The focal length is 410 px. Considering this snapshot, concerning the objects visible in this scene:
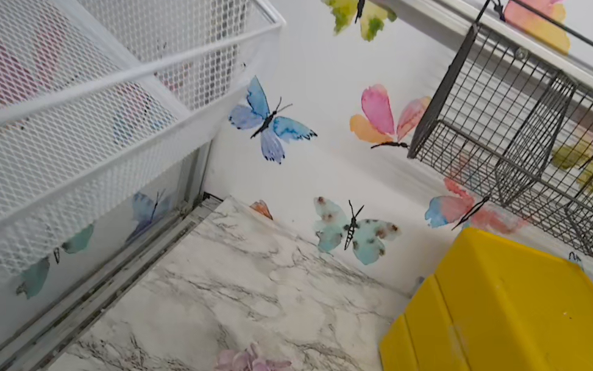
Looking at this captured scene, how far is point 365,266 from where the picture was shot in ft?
2.284

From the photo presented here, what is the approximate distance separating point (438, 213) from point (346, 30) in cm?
27.6

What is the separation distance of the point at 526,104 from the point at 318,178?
303 mm

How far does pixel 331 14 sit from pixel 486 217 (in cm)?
34.1

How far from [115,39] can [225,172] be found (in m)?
0.419

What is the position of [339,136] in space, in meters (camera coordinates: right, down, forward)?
(0.066, -0.063, 0.620)

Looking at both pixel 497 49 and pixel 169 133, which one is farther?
pixel 497 49

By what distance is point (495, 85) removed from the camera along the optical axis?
50.1cm

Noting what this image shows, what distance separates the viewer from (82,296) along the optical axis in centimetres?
50.6

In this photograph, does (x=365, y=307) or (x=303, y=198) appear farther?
(x=303, y=198)

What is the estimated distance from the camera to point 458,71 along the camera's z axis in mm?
430

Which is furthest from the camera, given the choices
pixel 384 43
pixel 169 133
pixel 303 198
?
pixel 303 198

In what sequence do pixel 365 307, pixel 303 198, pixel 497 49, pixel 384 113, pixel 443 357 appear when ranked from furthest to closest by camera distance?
pixel 303 198, pixel 365 307, pixel 384 113, pixel 497 49, pixel 443 357

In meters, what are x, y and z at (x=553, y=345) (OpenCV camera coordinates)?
(0.230, 0.132, 0.335)

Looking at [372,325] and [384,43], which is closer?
[384,43]

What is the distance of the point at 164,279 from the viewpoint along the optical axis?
53.3cm

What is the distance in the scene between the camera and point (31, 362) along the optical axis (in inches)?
16.28

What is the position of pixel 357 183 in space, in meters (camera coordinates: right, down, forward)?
(0.097, 0.001, 0.641)

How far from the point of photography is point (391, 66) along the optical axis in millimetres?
555

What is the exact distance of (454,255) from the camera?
0.453 m

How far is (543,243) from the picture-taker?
1.912 ft

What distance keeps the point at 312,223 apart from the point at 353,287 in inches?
4.84

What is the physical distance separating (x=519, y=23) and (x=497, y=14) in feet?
0.088
